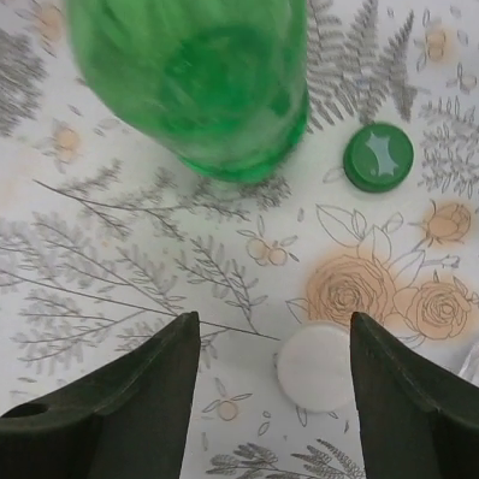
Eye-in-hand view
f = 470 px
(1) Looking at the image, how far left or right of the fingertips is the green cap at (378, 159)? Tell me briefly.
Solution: 1.7 inches right, approximately.
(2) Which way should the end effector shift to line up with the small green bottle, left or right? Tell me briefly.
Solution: Left!
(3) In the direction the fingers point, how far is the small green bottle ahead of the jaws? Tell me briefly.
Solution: Estimated 0.7 inches.
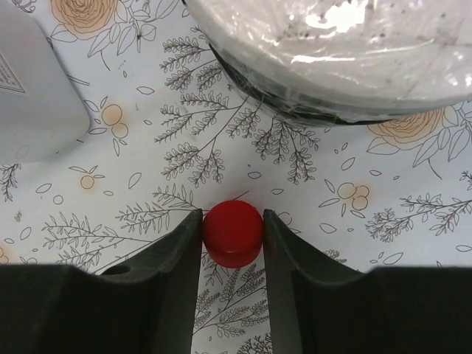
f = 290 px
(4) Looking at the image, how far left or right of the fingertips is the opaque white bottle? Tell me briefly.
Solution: 3.3 inches left, approximately.
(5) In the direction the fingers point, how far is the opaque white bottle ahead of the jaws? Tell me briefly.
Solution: Estimated 0.8 inches.
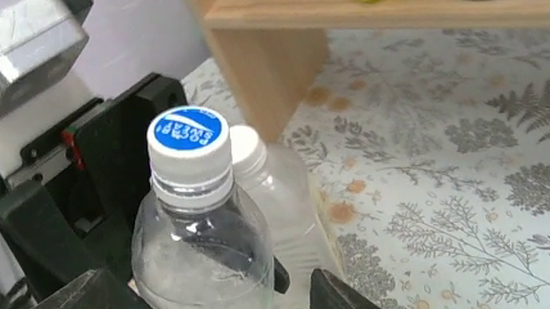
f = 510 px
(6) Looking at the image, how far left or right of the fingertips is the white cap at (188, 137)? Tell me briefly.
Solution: 0.3 inches left, approximately.
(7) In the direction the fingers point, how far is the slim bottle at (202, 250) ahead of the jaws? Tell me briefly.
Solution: Estimated 1.4 inches.
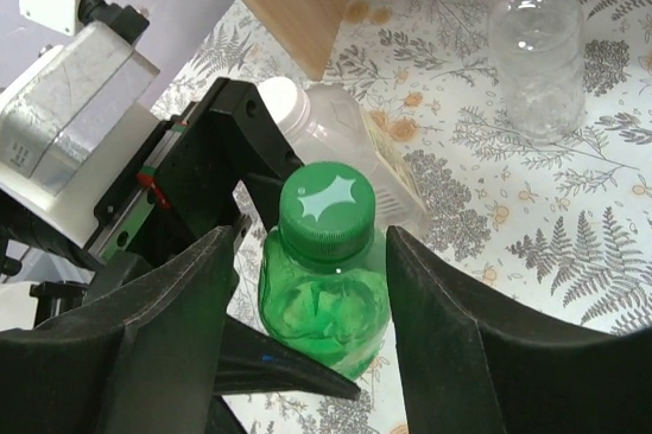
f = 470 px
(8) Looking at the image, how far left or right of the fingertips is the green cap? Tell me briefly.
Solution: 0.2 inches right, approximately.
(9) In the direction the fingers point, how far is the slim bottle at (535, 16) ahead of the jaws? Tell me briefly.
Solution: Estimated 7.6 inches.
